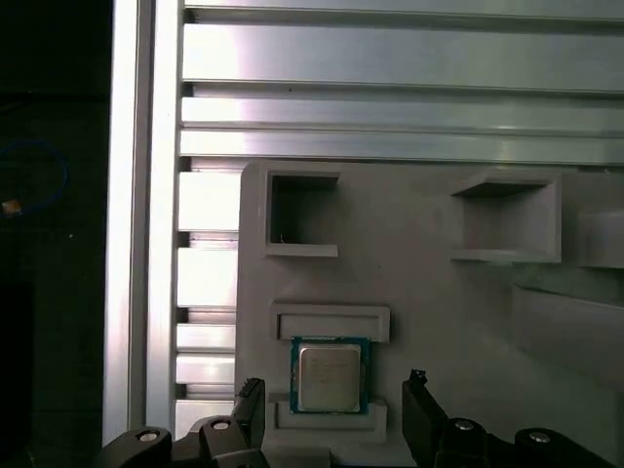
What depth would a depth sensor at the camera report for point (270,26)?
8.2 in
Can you tell if point (222,428) is closer to the camera than point (333,232)? Reply YES or NO.
YES
How far does the camera sit from point (483,322)?
7.9 in
Where along the depth axis is point (32,63), counting from the camera?
41.8 in
